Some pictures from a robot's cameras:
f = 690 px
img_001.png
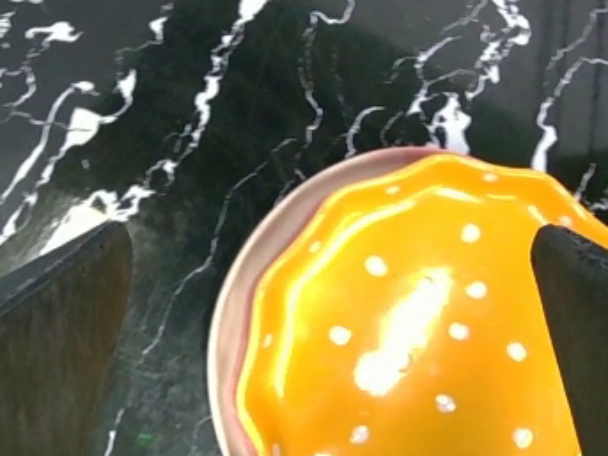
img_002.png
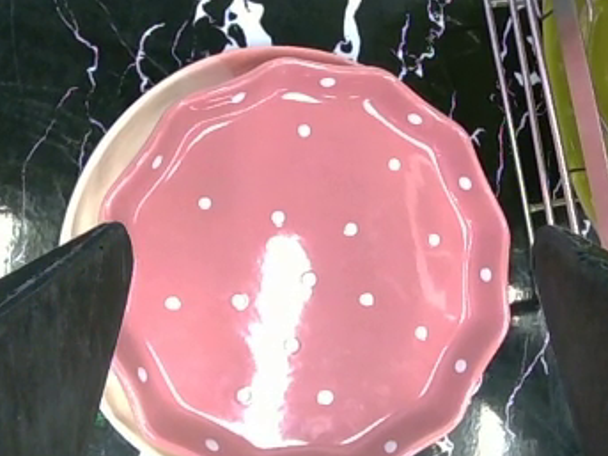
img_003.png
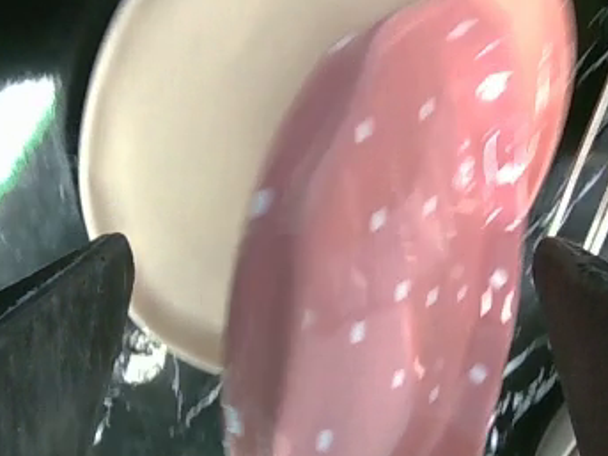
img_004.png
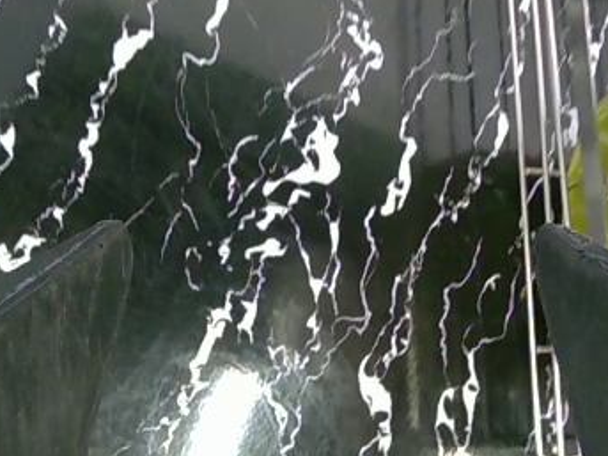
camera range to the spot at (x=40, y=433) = 0.110 m
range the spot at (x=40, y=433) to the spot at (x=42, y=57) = 0.302 m
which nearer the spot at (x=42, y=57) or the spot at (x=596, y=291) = The spot at (x=596, y=291)
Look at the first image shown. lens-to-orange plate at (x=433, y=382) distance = 0.327 m
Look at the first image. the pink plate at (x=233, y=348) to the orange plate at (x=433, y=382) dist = 0.095 m
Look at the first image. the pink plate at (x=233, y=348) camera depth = 0.332 m
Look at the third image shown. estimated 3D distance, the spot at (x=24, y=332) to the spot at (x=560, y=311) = 0.087 m
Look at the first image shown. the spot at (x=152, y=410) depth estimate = 0.341 m
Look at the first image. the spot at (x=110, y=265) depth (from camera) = 0.140 m
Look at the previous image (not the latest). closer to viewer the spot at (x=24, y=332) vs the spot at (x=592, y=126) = The spot at (x=24, y=332)
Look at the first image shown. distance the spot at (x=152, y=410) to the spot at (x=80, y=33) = 0.186 m
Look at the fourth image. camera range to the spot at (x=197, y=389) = 0.376 m
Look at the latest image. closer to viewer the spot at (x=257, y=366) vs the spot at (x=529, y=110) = The spot at (x=257, y=366)
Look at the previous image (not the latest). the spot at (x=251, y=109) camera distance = 0.238 m
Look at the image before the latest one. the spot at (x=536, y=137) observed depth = 0.304 m
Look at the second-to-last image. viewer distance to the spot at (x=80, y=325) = 0.115 m
